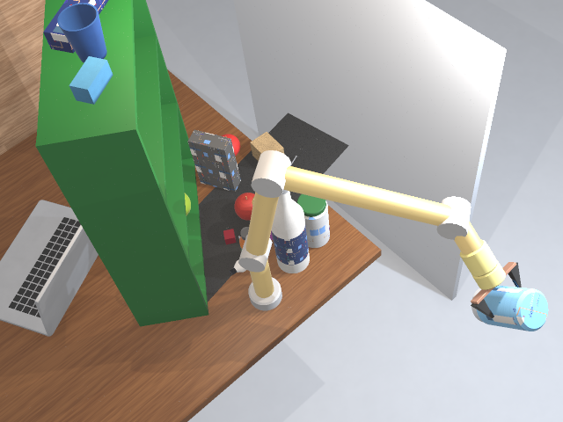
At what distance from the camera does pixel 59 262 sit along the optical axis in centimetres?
157.4

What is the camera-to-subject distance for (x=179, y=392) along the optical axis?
1.604 metres

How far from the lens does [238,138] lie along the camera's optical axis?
6.512ft

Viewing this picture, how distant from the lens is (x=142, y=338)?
1683mm

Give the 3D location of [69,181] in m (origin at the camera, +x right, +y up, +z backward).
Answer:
(-0.353, 0.049, -1.249)

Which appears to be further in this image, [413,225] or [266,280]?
[413,225]

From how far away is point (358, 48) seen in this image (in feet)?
6.317

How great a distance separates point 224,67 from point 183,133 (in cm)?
130.3

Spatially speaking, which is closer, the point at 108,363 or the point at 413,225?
the point at 108,363

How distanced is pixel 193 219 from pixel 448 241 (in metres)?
0.783

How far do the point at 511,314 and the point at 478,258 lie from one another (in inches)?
4.76

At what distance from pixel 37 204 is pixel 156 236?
0.631 meters

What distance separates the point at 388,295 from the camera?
96.26 inches

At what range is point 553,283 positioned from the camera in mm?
2413

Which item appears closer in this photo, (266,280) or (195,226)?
(266,280)

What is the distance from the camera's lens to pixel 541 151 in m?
2.709

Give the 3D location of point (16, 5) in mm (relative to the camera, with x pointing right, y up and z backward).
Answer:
(-632, 489, -1792)

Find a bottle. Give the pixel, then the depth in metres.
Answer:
(290, 235), 1.604 metres

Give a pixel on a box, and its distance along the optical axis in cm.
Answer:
(215, 160), 179.9 cm
